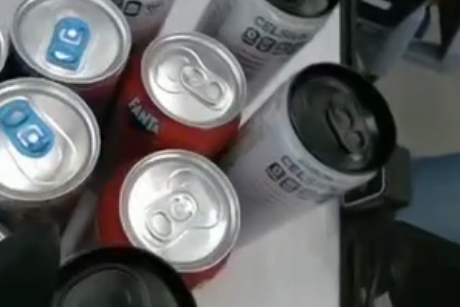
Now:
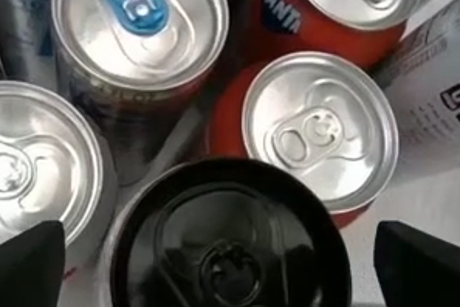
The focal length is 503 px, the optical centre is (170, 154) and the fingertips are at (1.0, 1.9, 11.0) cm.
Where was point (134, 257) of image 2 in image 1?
out of view
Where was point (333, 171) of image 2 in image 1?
[195, 238]
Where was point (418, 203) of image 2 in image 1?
[289, 245]
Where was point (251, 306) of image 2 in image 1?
out of view
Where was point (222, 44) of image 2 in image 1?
[97, 155]
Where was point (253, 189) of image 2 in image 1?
[126, 267]
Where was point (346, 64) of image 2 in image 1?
[194, 155]
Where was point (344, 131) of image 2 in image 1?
[199, 207]
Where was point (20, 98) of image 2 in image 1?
out of view
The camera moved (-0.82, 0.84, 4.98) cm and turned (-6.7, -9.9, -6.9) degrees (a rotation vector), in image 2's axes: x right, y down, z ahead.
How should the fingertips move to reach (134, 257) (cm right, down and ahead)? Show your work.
Match in image 1: out of view, so can't triangulate
Estimated depth: about 11.1 cm
Right of the camera = (x - centre x) * depth / focal length = (134 - 170) * 11.1 / 503 = -0.8 cm
Down from the camera = (y - centre y) * depth / focal length = (257 - 154) * 11.1 / 503 = 2.3 cm
Offset = (right, down, depth) - fingertips = (-0.8, 2.3, 11.1) - (1.0, 1.9, 11.0) = (-1.8, 0.4, 0.1) cm
Is that point where the fingertips would close? yes
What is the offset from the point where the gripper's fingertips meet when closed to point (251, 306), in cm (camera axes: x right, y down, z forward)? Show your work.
Match in image 1: out of view, so can't triangulate
Estimated depth: about 10.7 cm
Right of the camera = (x - centre x) * depth / focal length = (251 - 170) * 10.7 / 503 = 1.7 cm
Down from the camera = (y - centre y) * depth / focal length = (306 - 154) * 10.7 / 503 = 3.2 cm
Offset = (right, down, depth) - fingertips = (1.7, 3.2, 10.7) - (1.0, 1.9, 11.0) = (0.7, 1.3, -0.3) cm
Is that point where the fingertips would close? maybe
